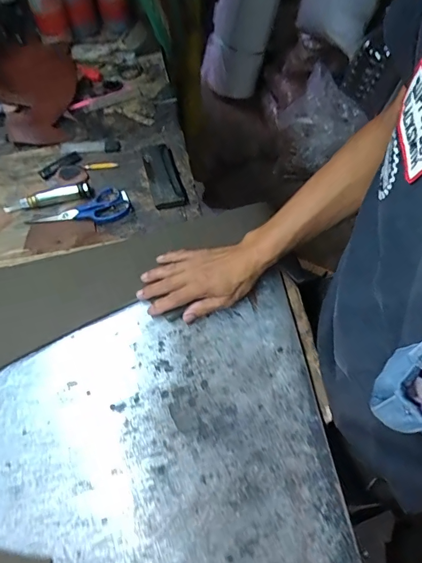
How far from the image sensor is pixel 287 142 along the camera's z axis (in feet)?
5.45

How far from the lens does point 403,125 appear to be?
0.29m

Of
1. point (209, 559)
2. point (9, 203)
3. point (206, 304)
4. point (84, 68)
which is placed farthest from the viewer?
point (84, 68)

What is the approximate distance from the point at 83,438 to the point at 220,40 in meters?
2.02

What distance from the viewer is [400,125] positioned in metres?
0.29

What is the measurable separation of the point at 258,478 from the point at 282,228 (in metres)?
0.30

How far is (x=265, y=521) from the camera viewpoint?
429mm

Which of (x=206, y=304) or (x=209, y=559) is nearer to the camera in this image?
(x=209, y=559)

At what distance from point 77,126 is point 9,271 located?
36.3 centimetres

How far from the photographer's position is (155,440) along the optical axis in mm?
470

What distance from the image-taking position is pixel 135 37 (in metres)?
1.02

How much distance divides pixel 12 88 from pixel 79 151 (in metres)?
0.30

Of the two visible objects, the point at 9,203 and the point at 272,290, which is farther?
the point at 9,203

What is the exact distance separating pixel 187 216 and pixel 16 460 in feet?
1.39

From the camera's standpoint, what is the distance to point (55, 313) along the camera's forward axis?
0.71m

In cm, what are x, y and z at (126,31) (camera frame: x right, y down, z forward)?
(-21.4, -63.7, 99.1)

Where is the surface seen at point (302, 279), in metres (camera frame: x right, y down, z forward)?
(0.130, -0.003, 0.558)

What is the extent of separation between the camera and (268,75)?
6.841 ft

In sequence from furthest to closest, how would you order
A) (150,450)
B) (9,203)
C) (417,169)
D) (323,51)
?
(323,51), (9,203), (150,450), (417,169)

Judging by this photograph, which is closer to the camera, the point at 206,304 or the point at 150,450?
the point at 150,450

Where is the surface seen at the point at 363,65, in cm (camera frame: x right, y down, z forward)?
(57.5, -81.5, 146.9)

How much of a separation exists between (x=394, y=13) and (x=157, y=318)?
1507 mm

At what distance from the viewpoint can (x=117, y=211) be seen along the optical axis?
2.152ft
